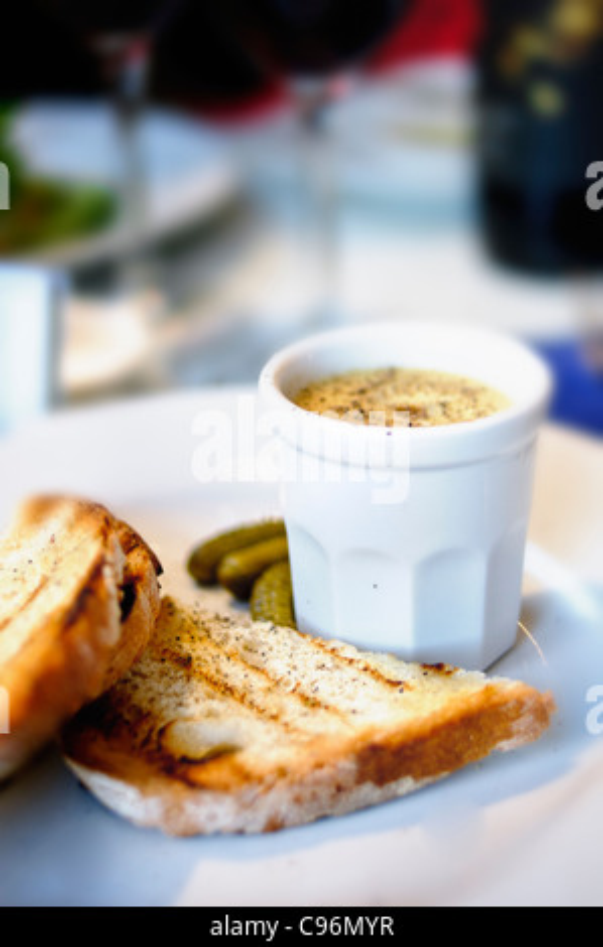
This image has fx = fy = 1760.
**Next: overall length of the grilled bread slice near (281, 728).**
~113 mm

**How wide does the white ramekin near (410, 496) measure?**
~83 mm

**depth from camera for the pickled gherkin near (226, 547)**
~484 mm

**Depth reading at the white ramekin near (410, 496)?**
~423 mm

